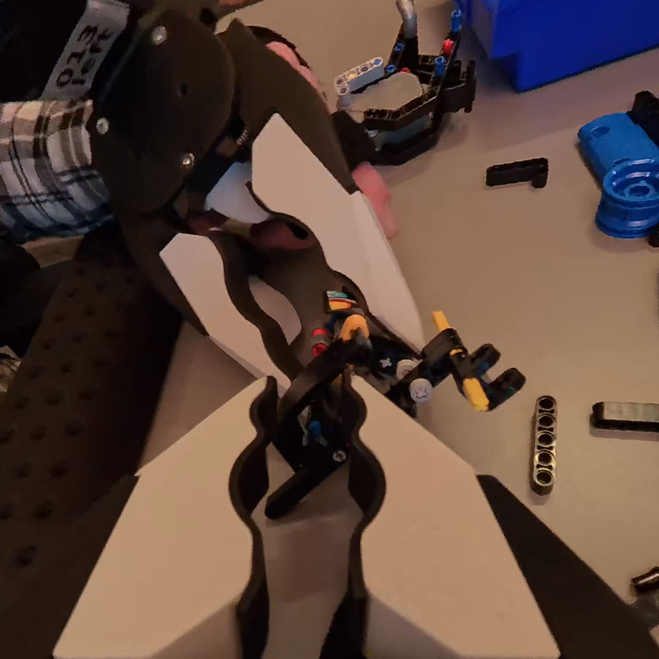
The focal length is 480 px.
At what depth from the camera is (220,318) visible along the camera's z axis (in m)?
0.206

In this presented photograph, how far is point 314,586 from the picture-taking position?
0.558ft

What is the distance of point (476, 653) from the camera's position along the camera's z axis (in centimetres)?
5.7

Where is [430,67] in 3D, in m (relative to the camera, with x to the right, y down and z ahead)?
(0.061, -0.155, 0.346)

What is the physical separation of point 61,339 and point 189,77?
0.558 ft

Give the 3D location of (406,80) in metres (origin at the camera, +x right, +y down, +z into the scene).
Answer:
(0.045, -0.142, 0.331)

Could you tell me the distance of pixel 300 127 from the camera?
0.619ft

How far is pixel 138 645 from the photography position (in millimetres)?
55

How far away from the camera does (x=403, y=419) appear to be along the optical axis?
4.31 inches

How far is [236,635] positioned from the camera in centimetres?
6.2

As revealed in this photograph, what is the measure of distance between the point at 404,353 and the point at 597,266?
11.9 centimetres

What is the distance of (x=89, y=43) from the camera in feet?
0.609

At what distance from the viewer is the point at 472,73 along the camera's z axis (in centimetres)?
32.0

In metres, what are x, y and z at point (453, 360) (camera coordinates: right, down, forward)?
(0.039, 0.012, 0.158)
